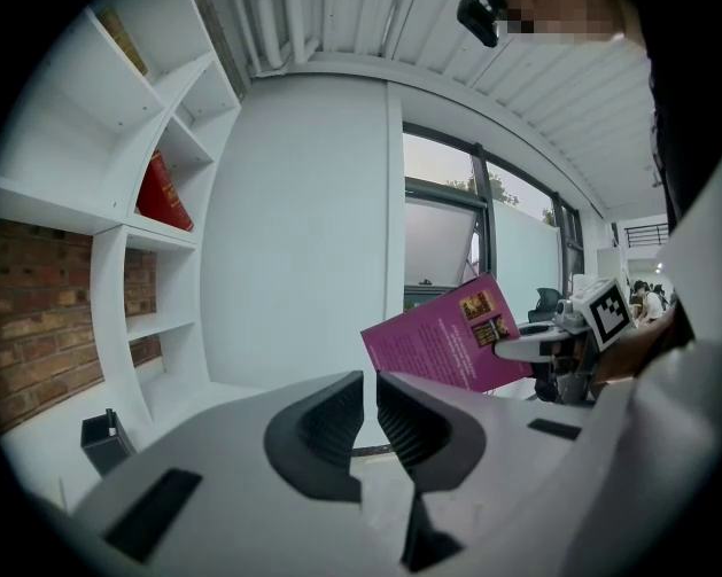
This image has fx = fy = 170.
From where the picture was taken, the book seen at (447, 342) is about 232 mm away.
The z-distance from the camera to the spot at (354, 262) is 863 mm.
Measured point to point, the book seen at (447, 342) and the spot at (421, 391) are 184 mm apart.
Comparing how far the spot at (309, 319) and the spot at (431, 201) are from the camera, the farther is the spot at (431, 201).
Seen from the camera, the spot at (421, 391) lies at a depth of 76 mm.
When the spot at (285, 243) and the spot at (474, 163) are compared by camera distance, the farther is the spot at (474, 163).
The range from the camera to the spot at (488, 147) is 1223 mm.
